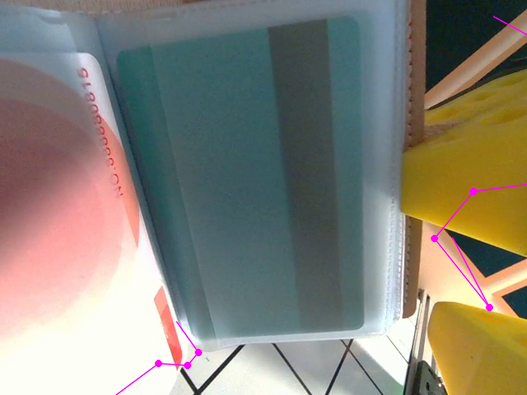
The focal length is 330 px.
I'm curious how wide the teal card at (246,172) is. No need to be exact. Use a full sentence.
The real-world width of the teal card at (246,172) is close to 0.06 m.
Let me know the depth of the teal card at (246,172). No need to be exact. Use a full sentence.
The photo places the teal card at (246,172) at a depth of 0.08 m.
